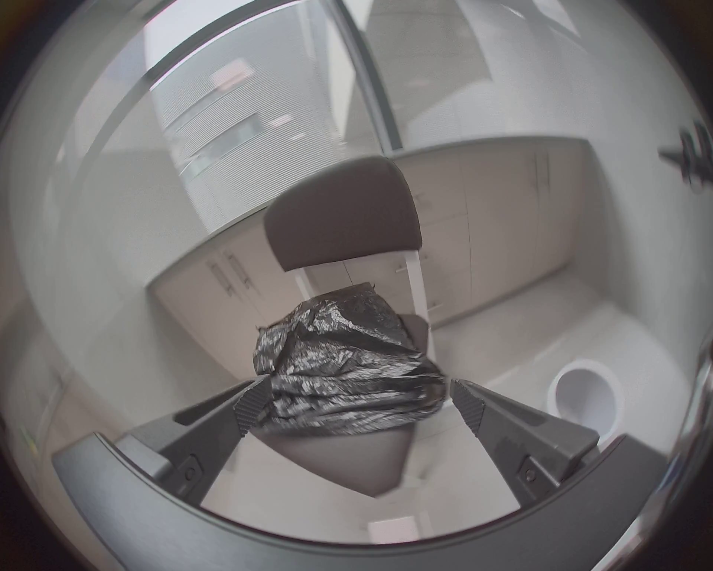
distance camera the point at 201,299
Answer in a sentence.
From the viewpoint of this photo, the point at 201,299 is 61.6 cm away.
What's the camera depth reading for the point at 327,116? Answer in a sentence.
The point at 327,116 appears at a camera distance of 63.0 cm.
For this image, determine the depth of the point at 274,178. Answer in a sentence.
The camera sees the point at 274,178 at a depth of 73.0 cm.
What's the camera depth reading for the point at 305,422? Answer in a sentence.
The distance from the camera to the point at 305,422 is 28.1 cm.
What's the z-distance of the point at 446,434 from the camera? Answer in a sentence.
The photo places the point at 446,434 at a depth of 51.4 cm.
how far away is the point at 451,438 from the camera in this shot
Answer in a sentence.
The photo places the point at 451,438 at a depth of 49.5 cm.
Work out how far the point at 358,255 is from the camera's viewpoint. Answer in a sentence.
The photo places the point at 358,255 at a depth of 42.0 cm.
